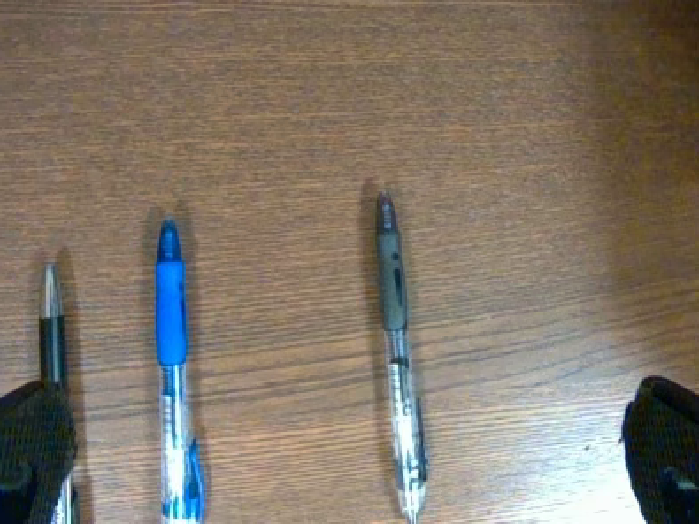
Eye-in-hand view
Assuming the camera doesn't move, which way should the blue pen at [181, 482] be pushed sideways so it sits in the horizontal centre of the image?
Right
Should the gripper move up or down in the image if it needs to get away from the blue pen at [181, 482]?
Up
